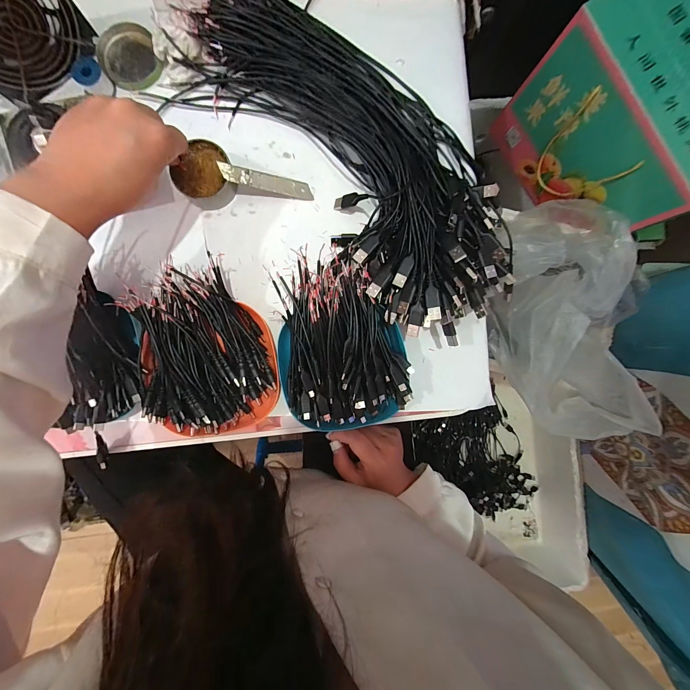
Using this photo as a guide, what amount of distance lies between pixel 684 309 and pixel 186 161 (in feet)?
2.468

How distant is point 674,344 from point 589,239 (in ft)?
1.200

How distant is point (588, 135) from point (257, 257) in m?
0.572

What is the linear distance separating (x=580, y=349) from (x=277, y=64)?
49.0 cm

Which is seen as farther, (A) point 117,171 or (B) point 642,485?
(B) point 642,485

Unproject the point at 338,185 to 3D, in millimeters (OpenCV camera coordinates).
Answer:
(-8, -190, 357)

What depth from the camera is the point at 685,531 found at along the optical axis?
502 mm

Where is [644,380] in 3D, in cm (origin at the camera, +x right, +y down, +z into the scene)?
(57.0, 6.7, 57.4)

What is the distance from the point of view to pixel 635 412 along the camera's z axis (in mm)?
371

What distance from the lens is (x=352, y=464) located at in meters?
0.379

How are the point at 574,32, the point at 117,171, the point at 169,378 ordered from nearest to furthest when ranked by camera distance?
1. the point at 117,171
2. the point at 169,378
3. the point at 574,32

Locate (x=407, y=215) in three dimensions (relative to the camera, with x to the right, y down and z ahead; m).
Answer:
(0.065, -0.135, 0.313)

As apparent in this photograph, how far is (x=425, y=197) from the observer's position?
0.315 metres

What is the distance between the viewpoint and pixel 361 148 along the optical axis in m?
0.334

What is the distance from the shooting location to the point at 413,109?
0.349 metres

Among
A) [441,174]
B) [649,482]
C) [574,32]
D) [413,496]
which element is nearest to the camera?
[441,174]

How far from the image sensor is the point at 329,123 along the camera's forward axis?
340 mm

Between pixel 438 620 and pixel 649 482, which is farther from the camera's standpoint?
pixel 649 482

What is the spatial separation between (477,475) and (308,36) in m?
0.955

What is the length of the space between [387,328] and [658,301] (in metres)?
0.549

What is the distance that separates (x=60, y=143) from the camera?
217 millimetres

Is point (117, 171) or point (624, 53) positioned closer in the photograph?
point (117, 171)

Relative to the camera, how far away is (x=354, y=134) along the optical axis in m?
0.333
